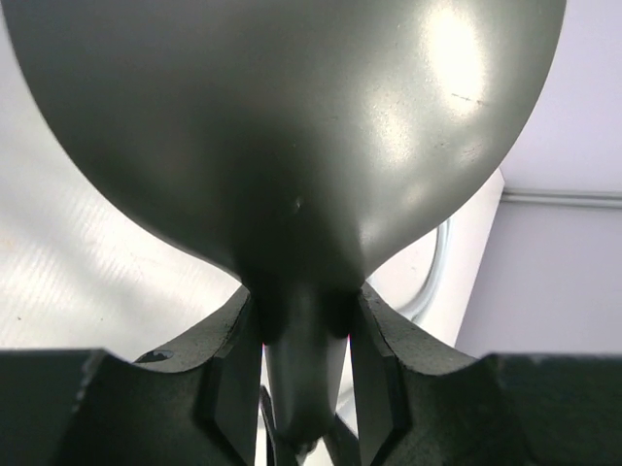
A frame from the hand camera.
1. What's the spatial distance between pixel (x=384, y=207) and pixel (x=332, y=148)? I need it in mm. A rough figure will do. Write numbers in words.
twenty-three millimetres
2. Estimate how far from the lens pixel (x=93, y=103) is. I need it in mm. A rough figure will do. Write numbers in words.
seventy-nine millimetres
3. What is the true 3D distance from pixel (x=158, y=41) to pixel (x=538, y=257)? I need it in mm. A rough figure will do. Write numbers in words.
nine hundred six millimetres
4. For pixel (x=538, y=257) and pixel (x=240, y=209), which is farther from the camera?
pixel (x=538, y=257)
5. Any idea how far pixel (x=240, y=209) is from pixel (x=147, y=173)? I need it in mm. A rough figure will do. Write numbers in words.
twenty-three millimetres
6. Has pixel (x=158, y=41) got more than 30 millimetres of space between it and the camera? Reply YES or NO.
YES
